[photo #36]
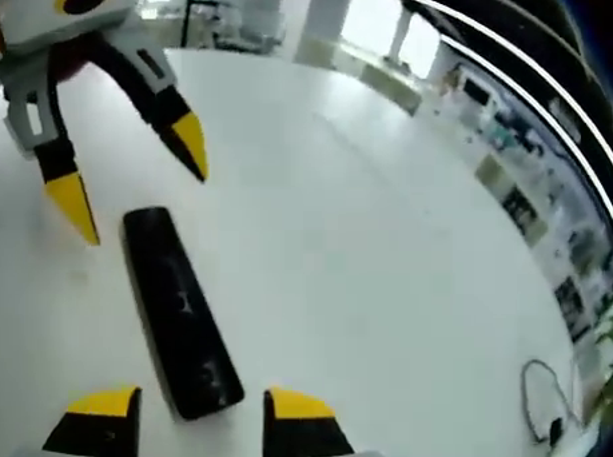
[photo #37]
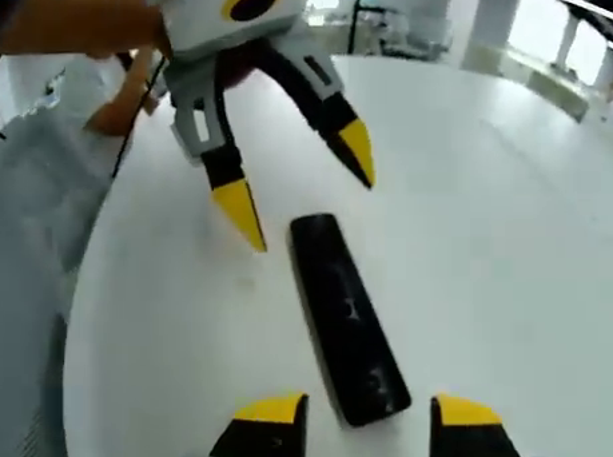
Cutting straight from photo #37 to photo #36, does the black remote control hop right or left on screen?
left
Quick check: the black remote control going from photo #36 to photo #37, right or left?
right
